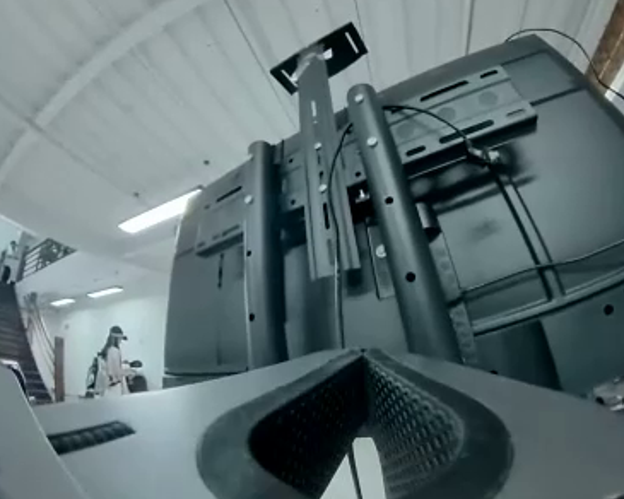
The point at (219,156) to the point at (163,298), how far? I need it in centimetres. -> 274.7 cm
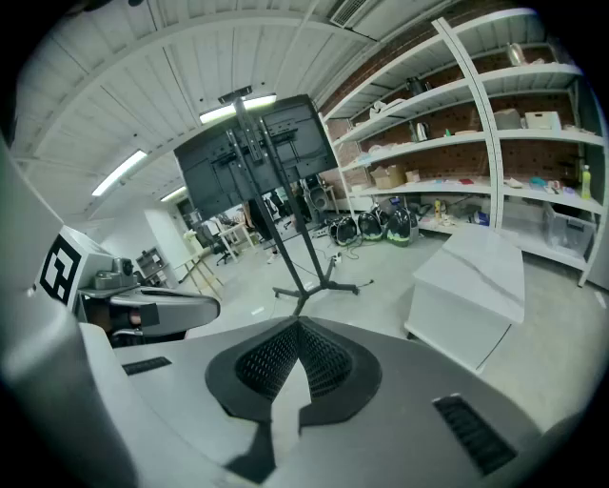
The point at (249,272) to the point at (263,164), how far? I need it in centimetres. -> 186.9 cm
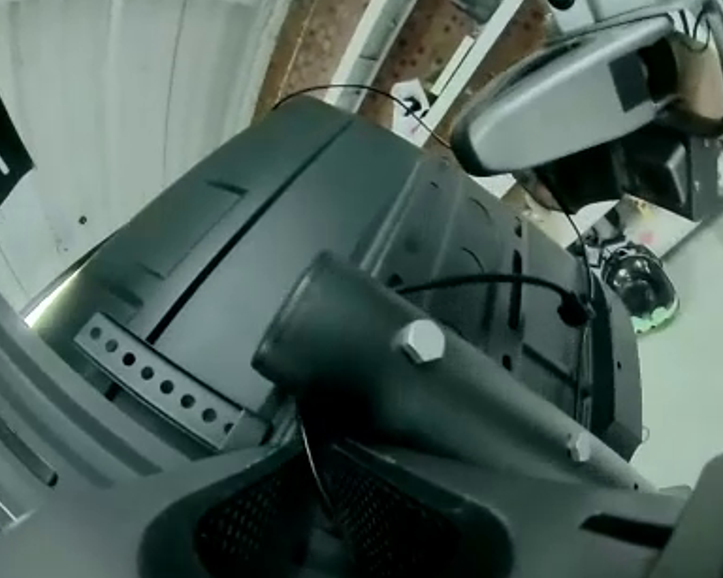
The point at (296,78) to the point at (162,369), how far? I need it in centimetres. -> 207.8 cm
